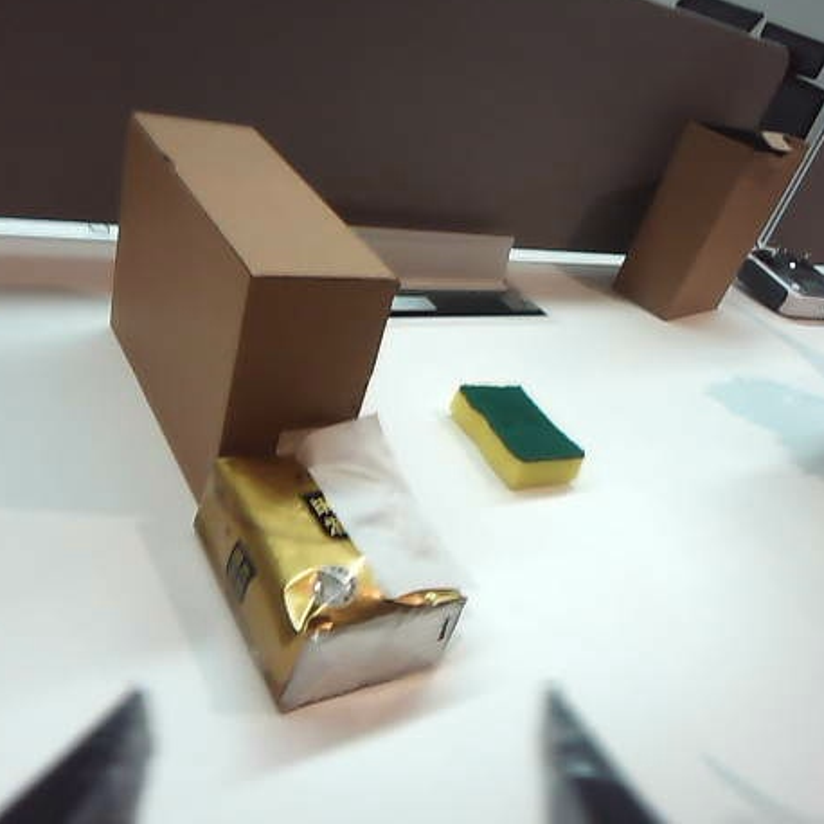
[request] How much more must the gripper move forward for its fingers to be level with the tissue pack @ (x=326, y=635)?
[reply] 221 mm.
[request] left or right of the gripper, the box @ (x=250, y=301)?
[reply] Left.
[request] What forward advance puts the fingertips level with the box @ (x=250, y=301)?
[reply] 329 mm.
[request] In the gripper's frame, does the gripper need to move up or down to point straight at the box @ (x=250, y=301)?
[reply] Down.
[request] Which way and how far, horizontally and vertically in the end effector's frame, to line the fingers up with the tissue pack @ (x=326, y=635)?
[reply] Left 39 mm; down 211 mm.
